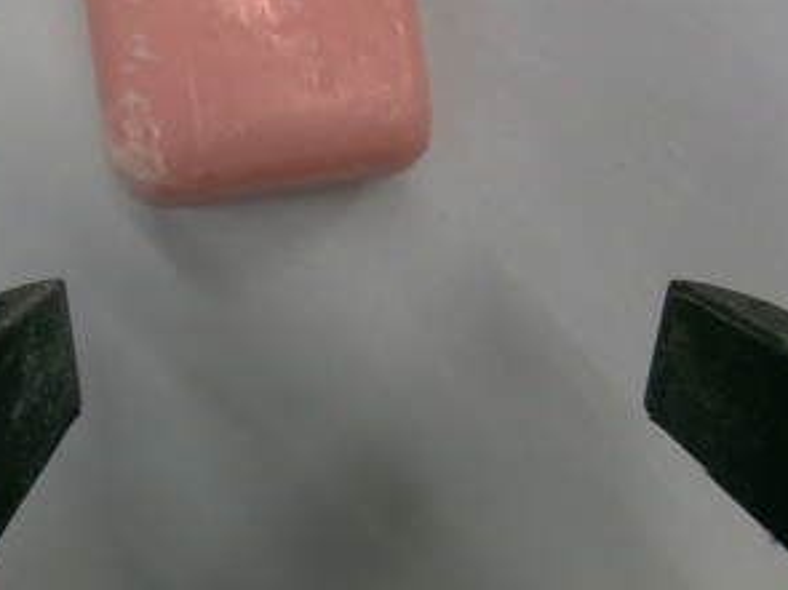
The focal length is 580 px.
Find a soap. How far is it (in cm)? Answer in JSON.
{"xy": [257, 62], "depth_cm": 8.7}
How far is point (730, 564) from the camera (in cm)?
12.5
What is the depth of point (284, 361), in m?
0.12
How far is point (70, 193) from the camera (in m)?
0.11
